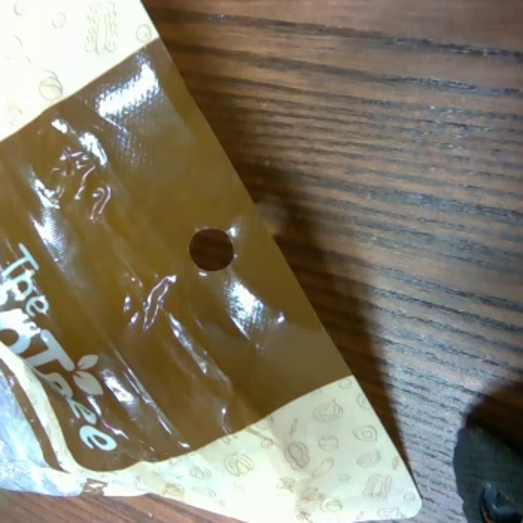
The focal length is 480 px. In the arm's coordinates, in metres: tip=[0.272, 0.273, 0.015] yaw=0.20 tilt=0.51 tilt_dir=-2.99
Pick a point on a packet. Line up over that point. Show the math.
Packet: pixel (49, 181)
Going straight down, the gripper lands at: (254, 406)
Offset right in the image ≈ -0.043 m
Offset up in the image ≈ 0.046 m
Image right, in the arm's axes = (cos(yaw), sin(yaw)) = (cos(0.20), sin(0.20)) = (0.980, 0.199)
Image up, in the arm's axes = (-sin(yaw), cos(yaw)) = (-0.199, 0.980)
Move = offset right × image right + offset up × image up = -0.043 × (0.980, 0.199) + 0.046 × (-0.199, 0.980) = (-0.051, 0.037) m
New position = tip + move = (0.272, 0.273) + (-0.051, 0.037) = (0.221, 0.310) m
Length of the move = √((-0.051)² + 0.037²) = 0.063 m
Lined up already (within 0.02 m)? 0.063 ≥ 0.02, so no
